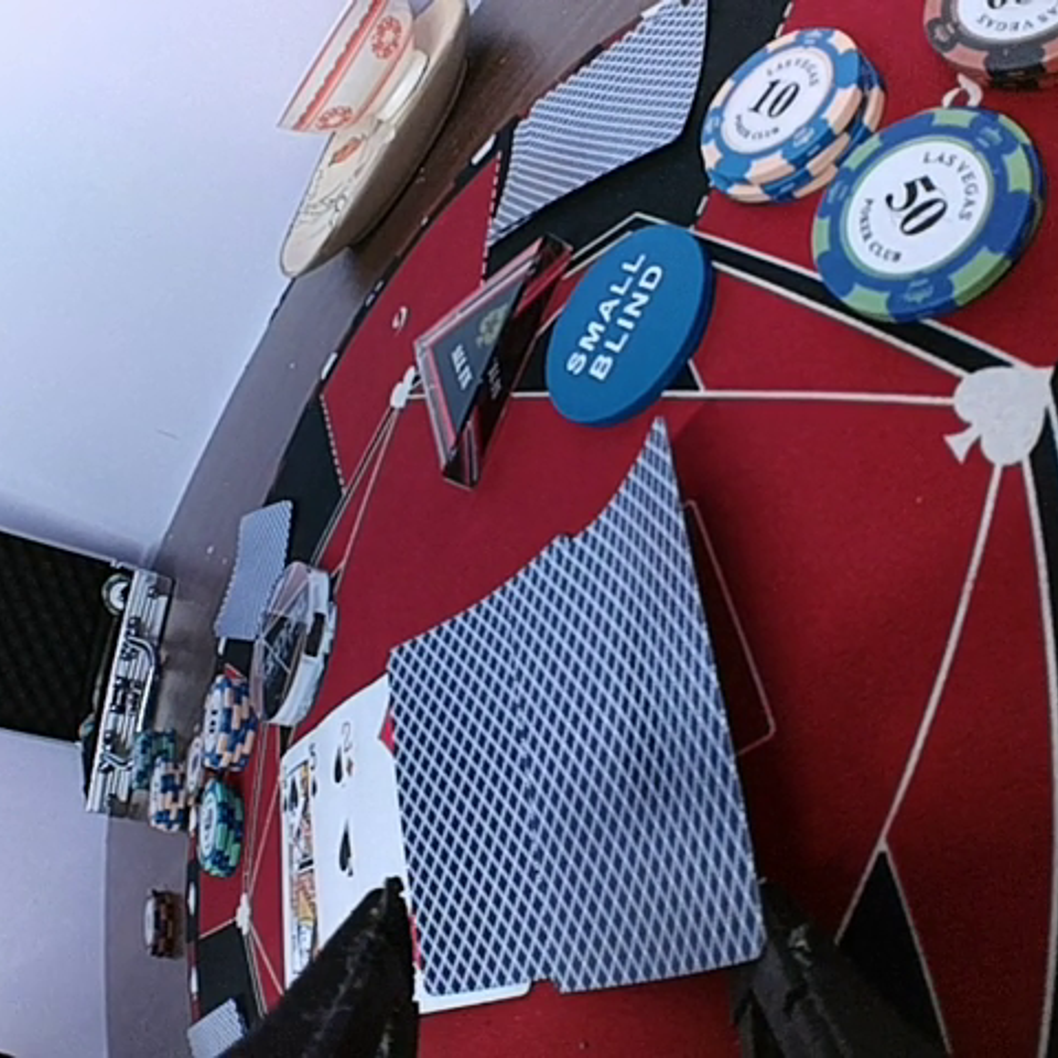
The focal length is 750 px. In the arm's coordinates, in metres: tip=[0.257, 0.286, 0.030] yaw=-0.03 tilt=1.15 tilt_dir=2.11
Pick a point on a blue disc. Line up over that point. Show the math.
Blue disc: at (633, 320)
Spot straight below the gripper: (662, 914)
Gap right in the image ≈ 0.001 m
Gap up in the image ≈ 0.114 m
Image right, in the arm's axes = (cos(yaw), sin(yaw)) = (cos(-0.03), sin(-0.03)) = (1.000, -0.030)
Image up, in the arm's axes = (-sin(yaw), cos(yaw)) = (0.030, 1.000)
Move = gap right · image right + gap up · image up = 0.001 · (1.000, -0.030) + 0.114 · (0.030, 1.000) = (0.004, 0.114) m
Target = tip + move = (0.257, 0.286) + (0.004, 0.114) = (0.261, 0.400) m
Length of the move = √(0.004² + 0.114²) = 0.114 m
Lined up to begin with (within 0.02 m)? 0.114 ≥ 0.02, so no
